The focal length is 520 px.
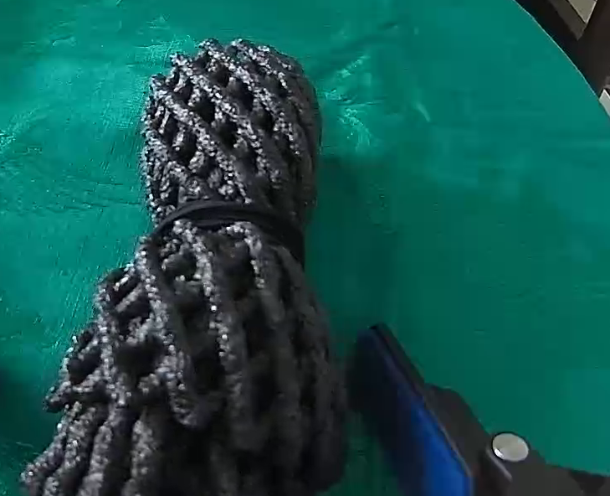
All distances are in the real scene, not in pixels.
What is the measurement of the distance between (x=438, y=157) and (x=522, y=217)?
1.37 inches

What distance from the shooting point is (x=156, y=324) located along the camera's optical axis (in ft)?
0.248

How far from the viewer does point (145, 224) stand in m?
0.131

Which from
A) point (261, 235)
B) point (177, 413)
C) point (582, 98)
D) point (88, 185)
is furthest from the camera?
point (582, 98)

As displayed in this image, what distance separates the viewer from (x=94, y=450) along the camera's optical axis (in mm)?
67

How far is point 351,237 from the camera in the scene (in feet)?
0.465

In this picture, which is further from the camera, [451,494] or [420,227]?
[420,227]

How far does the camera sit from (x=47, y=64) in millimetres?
160

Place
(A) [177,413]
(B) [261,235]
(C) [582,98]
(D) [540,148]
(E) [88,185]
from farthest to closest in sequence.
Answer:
(C) [582,98] > (D) [540,148] > (E) [88,185] > (B) [261,235] > (A) [177,413]

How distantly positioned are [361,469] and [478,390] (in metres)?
0.037

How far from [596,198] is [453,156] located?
0.064 m

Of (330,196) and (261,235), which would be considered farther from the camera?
(330,196)

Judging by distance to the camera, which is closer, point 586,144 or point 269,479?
point 269,479

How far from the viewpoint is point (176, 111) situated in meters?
0.111

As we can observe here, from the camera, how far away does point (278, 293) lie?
8.4cm

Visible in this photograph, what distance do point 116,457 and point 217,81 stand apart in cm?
8.3

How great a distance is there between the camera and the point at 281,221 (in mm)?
100

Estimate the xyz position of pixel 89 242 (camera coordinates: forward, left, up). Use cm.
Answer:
(12.5, 5.5, 0.1)

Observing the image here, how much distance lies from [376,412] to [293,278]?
0.129 ft

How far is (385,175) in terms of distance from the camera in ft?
0.514

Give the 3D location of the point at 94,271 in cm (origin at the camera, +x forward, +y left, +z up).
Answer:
(12.0, 5.2, -0.6)

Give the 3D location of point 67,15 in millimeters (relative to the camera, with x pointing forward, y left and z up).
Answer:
(179, 94, 96)

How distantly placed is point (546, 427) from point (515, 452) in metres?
0.052
